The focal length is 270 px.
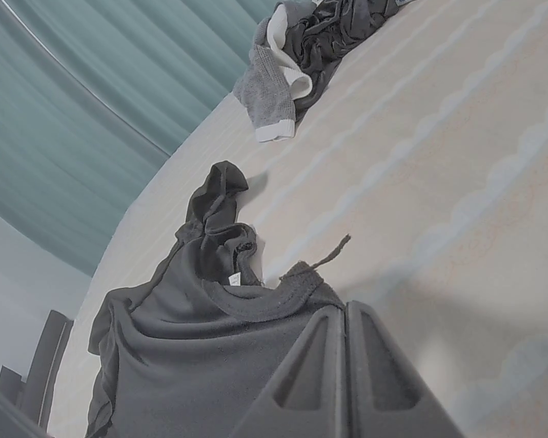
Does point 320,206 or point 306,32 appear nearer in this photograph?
point 320,206

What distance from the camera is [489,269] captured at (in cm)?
9.7

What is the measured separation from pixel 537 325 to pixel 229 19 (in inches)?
66.82

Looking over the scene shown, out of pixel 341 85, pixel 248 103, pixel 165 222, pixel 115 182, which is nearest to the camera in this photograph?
pixel 341 85

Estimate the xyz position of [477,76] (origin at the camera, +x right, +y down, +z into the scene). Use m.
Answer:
(0.156, -0.108, 0.148)

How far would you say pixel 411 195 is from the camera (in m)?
0.154

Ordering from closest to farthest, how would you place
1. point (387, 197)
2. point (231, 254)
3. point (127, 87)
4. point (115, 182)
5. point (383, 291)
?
point (383, 291) < point (387, 197) < point (231, 254) < point (127, 87) < point (115, 182)

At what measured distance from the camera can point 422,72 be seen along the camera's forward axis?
203 millimetres

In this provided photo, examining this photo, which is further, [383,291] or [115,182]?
[115,182]

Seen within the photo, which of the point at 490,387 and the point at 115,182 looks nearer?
the point at 490,387

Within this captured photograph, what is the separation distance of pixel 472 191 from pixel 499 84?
9.5cm

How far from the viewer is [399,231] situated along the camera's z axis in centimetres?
14.9

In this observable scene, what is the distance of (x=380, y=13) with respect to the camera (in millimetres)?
335

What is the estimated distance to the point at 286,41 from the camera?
0.349 metres

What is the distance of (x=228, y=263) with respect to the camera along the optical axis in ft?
0.879

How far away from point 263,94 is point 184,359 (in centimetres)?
33.8

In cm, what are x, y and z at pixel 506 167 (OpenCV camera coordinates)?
(12.6, -2.4, 10.8)

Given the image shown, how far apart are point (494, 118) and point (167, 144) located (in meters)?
1.864

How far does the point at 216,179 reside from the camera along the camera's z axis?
0.978ft

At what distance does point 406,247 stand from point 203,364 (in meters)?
0.178

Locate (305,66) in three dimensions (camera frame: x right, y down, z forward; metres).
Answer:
(0.042, -0.234, 0.368)

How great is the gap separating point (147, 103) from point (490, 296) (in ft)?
6.072

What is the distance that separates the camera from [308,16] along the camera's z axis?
36.3 centimetres
